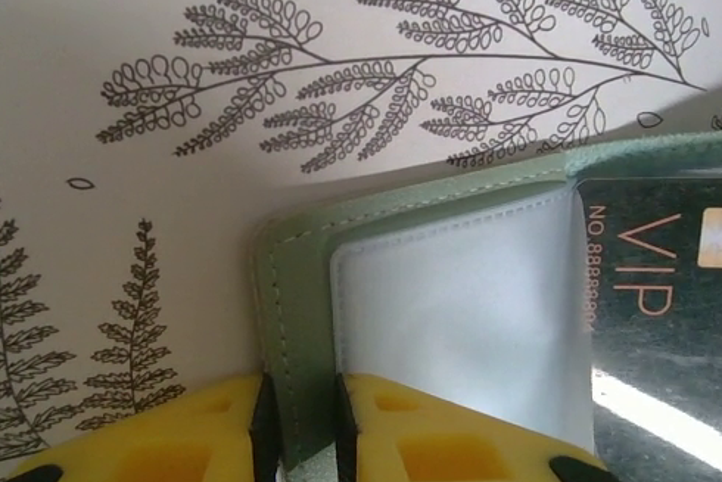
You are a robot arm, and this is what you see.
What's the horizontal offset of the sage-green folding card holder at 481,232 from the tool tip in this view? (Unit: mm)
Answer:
30 millimeters right
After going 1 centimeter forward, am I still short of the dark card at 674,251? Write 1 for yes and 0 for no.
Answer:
1
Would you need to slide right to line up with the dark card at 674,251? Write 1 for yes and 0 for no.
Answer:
1
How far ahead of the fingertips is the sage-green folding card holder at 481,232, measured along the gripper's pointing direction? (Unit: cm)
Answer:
1.6 centimeters
